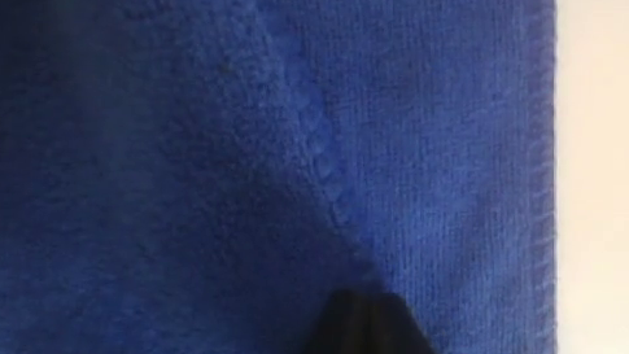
Input: left or right for the cloth at (239, 103)
Output: left
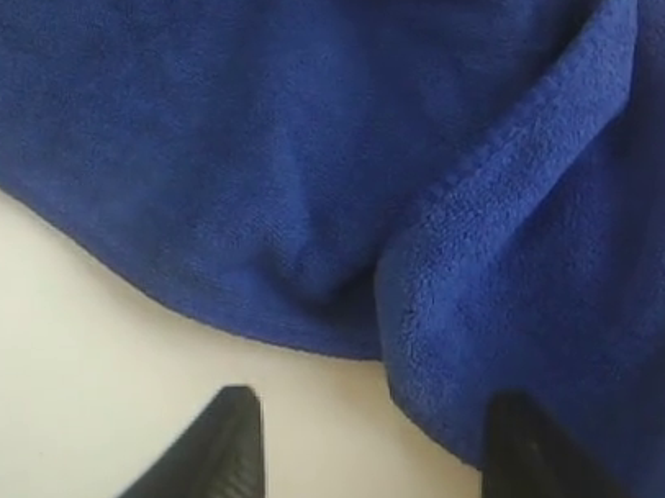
Input: left or right for the towel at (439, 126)
Output: right
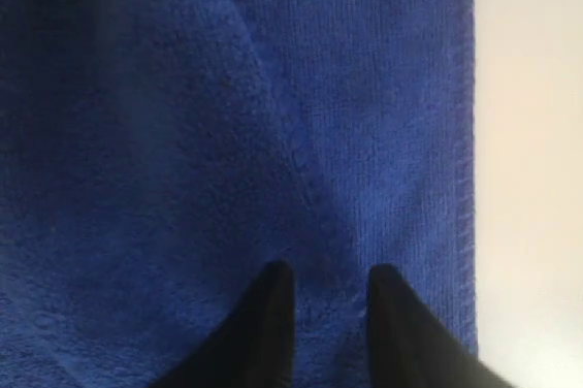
Input: left or right for the cloth at (223, 108)
Output: left
